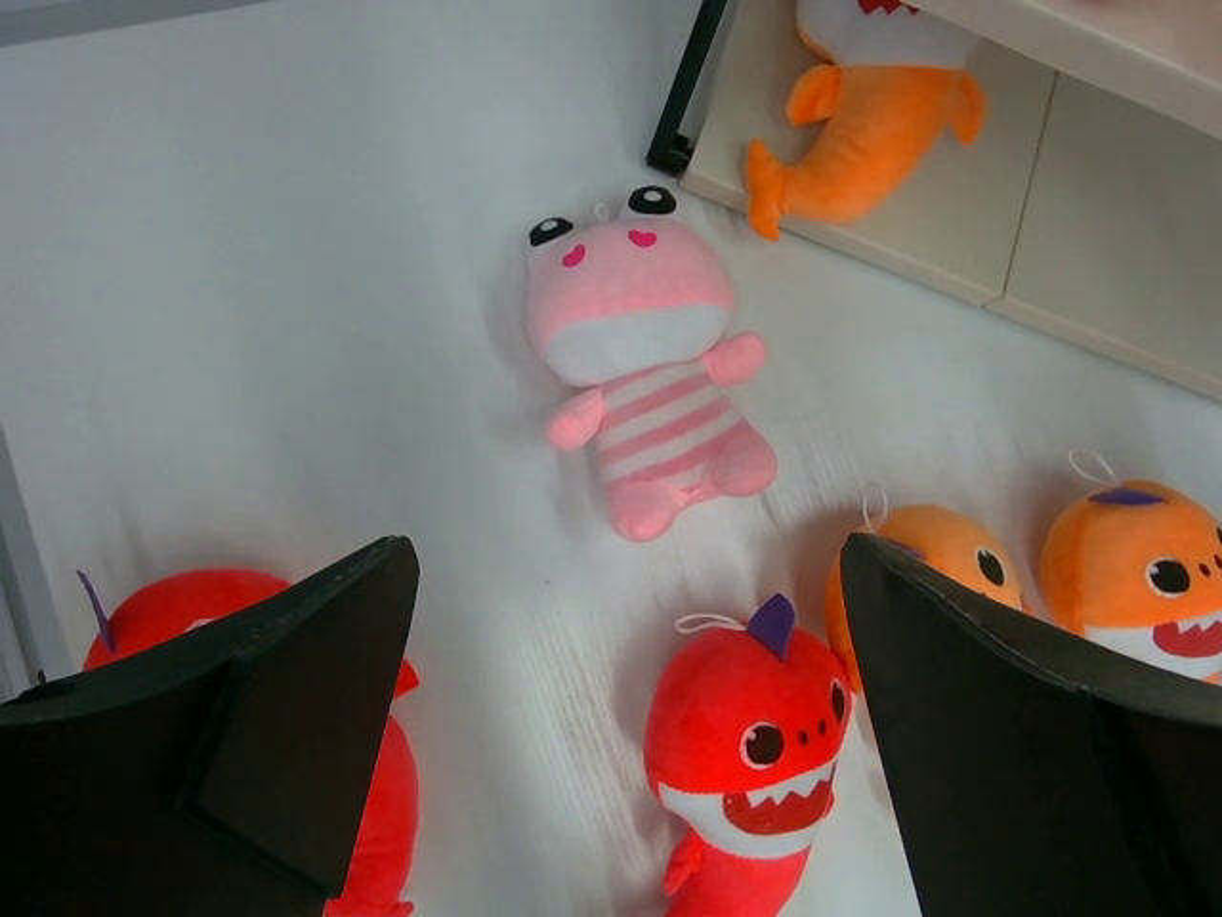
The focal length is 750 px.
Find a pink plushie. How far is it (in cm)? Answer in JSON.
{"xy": [631, 310], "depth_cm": 40.0}
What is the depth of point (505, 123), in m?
0.482
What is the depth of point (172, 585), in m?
0.360
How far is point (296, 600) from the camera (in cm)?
10.7
